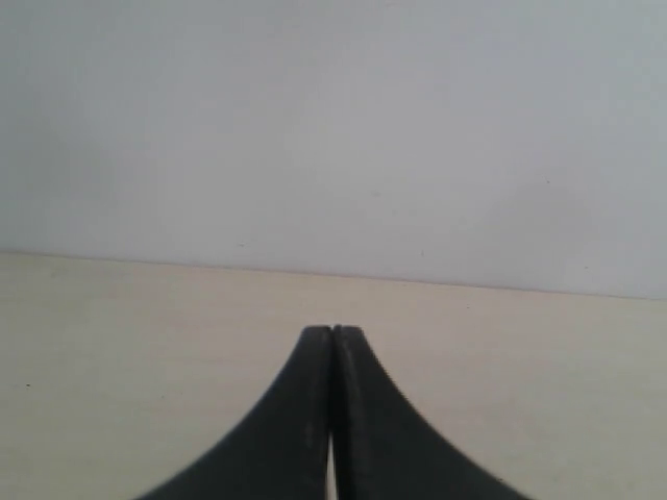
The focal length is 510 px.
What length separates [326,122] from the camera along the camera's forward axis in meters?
0.642

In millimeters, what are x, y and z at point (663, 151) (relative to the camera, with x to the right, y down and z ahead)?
(450, -102, 703)

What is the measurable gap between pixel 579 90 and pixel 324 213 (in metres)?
0.362

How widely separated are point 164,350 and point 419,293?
346 millimetres

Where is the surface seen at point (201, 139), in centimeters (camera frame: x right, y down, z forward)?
(-16.0, -10.8, 63.5)

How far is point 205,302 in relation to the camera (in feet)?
1.977

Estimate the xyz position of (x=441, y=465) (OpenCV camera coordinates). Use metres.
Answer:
(0.014, 0.030, 0.066)

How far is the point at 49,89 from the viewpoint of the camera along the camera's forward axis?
0.597m

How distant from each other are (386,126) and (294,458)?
2.005 feet

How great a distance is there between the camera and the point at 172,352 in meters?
0.506

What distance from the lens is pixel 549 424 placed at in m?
0.475

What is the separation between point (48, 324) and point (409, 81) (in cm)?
48.5

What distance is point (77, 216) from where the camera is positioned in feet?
2.148

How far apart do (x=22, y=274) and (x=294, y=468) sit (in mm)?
662

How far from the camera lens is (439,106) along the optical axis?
64.9 cm

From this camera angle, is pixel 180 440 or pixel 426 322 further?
pixel 426 322

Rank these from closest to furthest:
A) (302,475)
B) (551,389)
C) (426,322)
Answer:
(302,475) < (551,389) < (426,322)

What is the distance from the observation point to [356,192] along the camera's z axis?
0.680 meters

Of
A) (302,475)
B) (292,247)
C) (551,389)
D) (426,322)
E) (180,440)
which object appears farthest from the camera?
(292,247)

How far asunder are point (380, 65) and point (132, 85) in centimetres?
29.4

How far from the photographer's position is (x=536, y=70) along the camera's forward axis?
2.115 ft

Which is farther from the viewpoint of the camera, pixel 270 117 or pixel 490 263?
pixel 490 263

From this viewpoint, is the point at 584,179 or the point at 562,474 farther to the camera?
the point at 584,179
